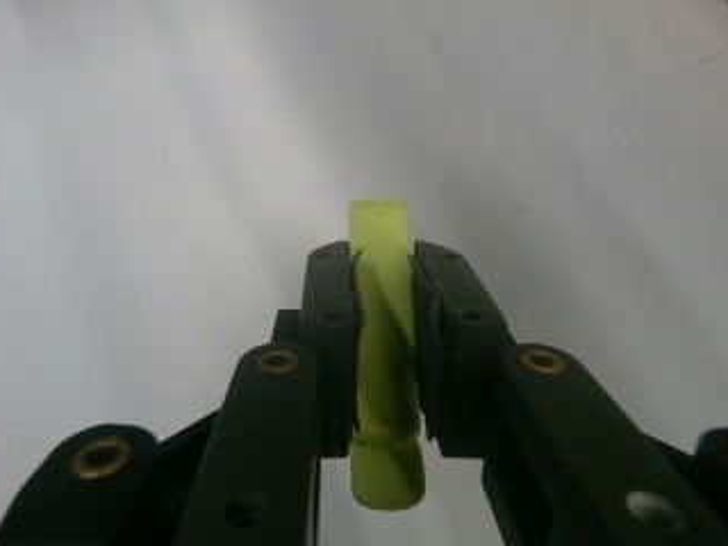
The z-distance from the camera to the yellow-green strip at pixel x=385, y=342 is 3.5 in.
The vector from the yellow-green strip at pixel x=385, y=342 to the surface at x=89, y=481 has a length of 2.0 in.
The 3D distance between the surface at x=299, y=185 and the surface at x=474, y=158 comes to 2.3 in.
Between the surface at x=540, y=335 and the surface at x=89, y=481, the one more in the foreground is the surface at x=89, y=481.
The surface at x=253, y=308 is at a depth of 5.9 in.
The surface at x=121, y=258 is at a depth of 6.1 in.
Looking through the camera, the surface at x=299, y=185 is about 6.4 in away.
